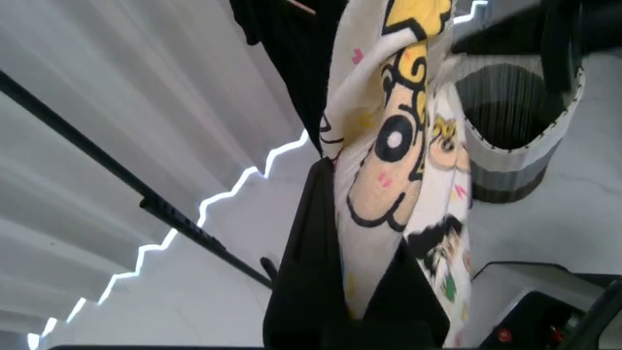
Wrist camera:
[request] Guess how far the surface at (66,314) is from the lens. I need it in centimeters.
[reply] 140.8 centimeters
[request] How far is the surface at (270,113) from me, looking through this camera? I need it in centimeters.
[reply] 144.1 centimeters
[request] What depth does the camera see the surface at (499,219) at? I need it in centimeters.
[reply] 110.7 centimeters
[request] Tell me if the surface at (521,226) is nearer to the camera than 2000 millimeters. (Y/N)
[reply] Y
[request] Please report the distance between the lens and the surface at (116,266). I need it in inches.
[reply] 54.9 inches
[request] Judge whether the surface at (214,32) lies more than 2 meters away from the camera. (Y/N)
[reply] N
